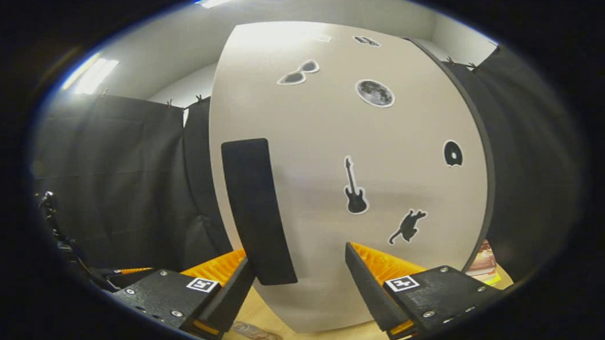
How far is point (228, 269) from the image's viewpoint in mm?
92

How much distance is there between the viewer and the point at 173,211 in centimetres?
39.3

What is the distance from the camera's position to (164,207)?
369 mm

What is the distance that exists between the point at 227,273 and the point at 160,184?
0.460 m

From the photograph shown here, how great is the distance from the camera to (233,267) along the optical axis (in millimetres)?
95

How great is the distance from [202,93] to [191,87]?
0.583 feet

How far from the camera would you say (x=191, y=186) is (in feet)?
1.497

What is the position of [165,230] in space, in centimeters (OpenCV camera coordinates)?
(-41.1, 18.8, 35.4)

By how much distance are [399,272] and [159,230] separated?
1.840 feet

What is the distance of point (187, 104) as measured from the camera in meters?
0.906

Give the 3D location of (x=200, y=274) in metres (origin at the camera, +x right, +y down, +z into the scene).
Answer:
(-0.067, 0.074, 0.075)

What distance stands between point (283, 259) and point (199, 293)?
0.256 feet

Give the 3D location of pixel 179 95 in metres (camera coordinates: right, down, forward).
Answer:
(-0.922, -0.683, 0.903)

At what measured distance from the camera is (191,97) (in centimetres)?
91.6

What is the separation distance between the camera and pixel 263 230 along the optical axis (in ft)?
0.379

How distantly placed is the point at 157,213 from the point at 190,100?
38.42 inches

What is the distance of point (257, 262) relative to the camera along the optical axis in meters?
0.114
